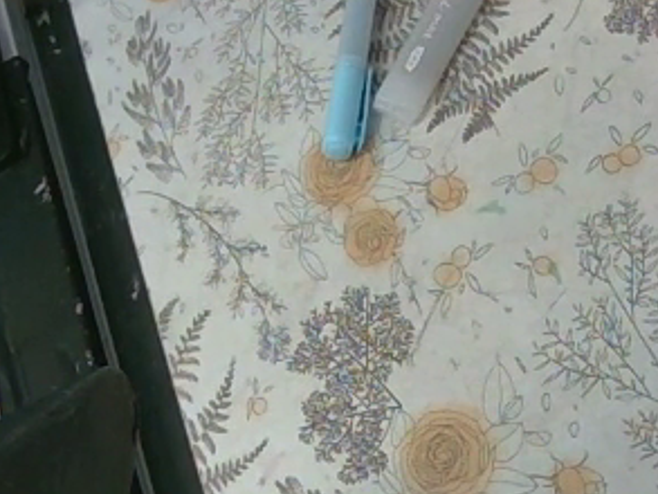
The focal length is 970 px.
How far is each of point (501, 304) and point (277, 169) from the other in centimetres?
13.7

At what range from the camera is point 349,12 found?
0.467m

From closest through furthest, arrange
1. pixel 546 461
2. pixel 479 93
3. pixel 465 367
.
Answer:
1. pixel 546 461
2. pixel 465 367
3. pixel 479 93

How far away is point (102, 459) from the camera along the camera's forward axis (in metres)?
0.136

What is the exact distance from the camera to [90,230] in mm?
524

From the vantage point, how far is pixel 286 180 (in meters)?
0.472

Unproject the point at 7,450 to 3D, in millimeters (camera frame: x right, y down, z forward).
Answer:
(-35, 22, 109)

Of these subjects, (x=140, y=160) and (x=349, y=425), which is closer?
(x=349, y=425)

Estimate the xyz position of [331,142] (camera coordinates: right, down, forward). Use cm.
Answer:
(0.2, -4.8, 44.9)

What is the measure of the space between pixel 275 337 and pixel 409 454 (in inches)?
3.42

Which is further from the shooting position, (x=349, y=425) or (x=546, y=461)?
(x=349, y=425)

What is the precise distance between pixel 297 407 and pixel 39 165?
21.8 cm

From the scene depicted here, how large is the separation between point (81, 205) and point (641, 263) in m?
0.300

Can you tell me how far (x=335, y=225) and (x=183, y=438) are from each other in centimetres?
12.2

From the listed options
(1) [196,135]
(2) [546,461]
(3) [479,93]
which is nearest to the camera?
(2) [546,461]

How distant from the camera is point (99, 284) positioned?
50.8cm

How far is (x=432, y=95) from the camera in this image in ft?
1.463

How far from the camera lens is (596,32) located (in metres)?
0.424

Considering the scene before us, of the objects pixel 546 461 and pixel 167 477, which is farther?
pixel 167 477

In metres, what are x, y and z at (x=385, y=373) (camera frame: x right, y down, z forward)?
(0.025, 0.054, 0.414)

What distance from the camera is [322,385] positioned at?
1.397 ft

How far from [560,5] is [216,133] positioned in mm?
182

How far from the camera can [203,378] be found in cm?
45.5
